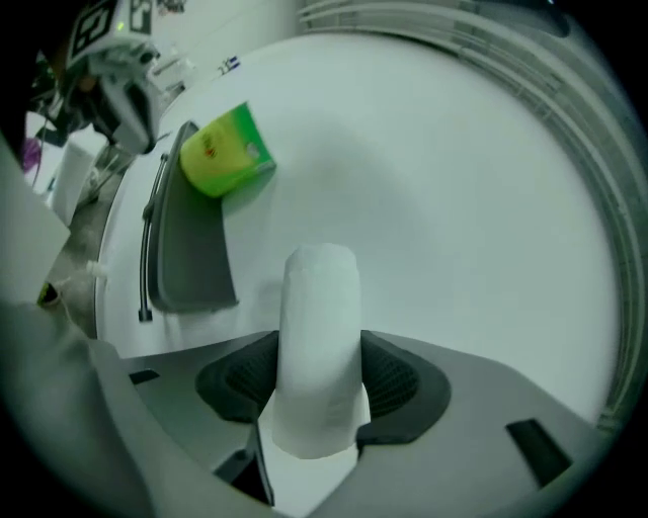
Camera distance of the green roll at (228, 152)? Answer in meters.
Answer: 0.138 meters.
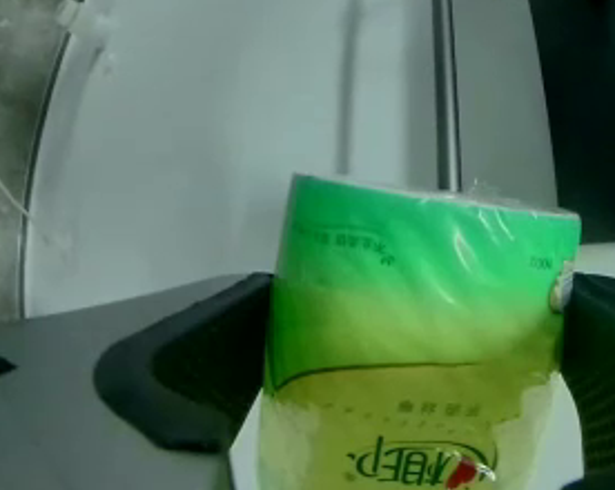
Camera distance of the green-wrapped roll at (415, 283)? Answer in meters.
Answer: 0.066 meters.
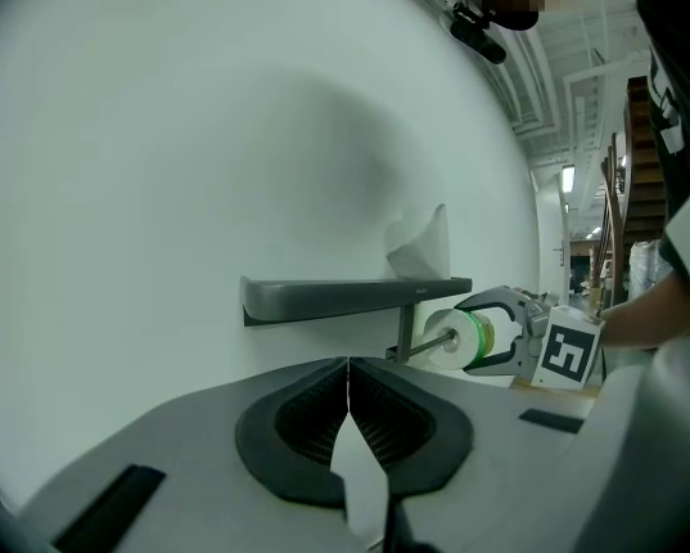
Camera distance of point (264, 275)? Answer in meters.
Answer: 0.194 meters.
